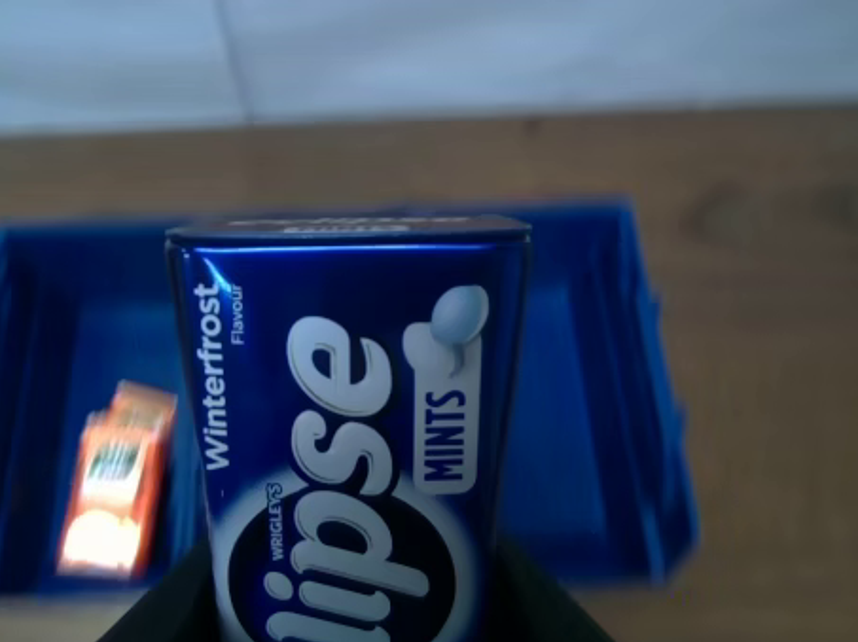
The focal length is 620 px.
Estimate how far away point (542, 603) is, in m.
0.07
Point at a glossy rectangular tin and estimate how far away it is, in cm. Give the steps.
Position in the image: (345, 379)
Edges: (201, 448), (502, 448)
Apparent span = 502 − 201 = 301 px
True span ≈ 3.2 cm
Distance = focal length × true span ÷ apparent span = 620 × 3.2 ÷ 301 = 6.6 cm
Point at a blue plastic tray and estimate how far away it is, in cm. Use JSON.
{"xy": [631, 417], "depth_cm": 27.8}
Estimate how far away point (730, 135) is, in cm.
40.7
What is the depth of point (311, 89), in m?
0.36
